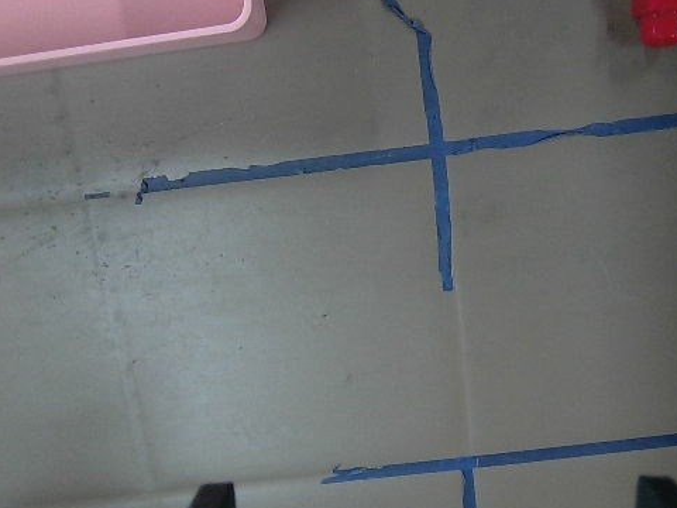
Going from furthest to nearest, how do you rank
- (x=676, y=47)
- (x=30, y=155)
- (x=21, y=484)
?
(x=21, y=484), (x=30, y=155), (x=676, y=47)

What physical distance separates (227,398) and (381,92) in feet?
0.823

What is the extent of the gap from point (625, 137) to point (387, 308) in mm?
205

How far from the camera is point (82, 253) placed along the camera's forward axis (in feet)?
1.574

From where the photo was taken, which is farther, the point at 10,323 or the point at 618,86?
the point at 10,323

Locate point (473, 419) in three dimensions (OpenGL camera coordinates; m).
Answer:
(0.102, -0.126, -0.491)

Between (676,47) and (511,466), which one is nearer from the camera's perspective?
(676,47)

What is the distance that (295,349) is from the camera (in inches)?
19.17

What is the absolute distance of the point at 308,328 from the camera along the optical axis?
0.483 metres

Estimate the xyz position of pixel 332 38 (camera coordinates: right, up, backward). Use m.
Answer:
(-0.004, 0.144, -0.440)

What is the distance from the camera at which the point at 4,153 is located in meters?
0.469

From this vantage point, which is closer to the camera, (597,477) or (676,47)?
(676,47)

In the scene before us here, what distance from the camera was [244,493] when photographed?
1.680 feet

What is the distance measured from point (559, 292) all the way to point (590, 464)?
142 millimetres

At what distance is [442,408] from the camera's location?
491mm

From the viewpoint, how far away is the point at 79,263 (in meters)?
0.481

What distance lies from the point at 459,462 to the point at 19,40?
0.433 m

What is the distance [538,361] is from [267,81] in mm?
280

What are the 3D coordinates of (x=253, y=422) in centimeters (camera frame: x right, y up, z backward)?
(-6.4, -12.8, -50.0)

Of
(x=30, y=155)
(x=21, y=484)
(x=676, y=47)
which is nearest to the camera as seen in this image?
(x=676, y=47)

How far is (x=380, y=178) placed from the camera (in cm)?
45.7

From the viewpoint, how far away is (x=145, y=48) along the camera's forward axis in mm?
387

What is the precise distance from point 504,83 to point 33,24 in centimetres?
31.7
